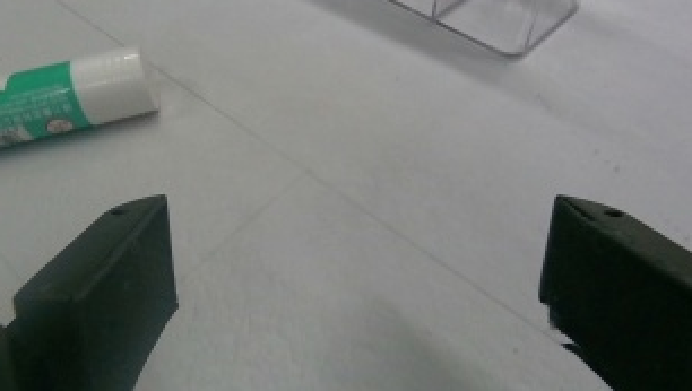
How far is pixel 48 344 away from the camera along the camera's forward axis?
0.06m

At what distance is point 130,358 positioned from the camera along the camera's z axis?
7.5cm

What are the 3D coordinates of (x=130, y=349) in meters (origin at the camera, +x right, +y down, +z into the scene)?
(-0.034, 0.024, 0.075)

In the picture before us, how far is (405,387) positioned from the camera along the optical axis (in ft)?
0.43

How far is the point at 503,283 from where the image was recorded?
0.496 ft

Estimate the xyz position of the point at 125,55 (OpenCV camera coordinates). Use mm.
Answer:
(-82, -52, 176)

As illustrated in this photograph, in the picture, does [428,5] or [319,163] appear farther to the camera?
[428,5]

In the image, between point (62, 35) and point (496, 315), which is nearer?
point (496, 315)

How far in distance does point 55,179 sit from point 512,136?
169mm

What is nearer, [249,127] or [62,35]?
[249,127]

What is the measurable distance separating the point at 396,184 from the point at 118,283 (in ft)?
0.38

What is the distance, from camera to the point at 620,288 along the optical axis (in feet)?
0.26

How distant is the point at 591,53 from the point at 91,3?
0.784 feet

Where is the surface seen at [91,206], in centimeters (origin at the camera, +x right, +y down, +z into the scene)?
(-8.9, 0.4, 16.6)

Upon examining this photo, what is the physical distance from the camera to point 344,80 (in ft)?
0.67

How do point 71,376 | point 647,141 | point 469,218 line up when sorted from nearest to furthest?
1. point 71,376
2. point 469,218
3. point 647,141

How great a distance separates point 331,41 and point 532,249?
0.410 ft

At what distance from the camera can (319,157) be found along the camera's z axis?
18.0cm

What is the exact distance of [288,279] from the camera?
15.0 cm

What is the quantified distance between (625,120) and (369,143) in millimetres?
97

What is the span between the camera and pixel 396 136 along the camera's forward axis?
186 millimetres

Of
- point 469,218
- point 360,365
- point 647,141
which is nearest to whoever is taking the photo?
point 360,365

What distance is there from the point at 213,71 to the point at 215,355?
0.12m
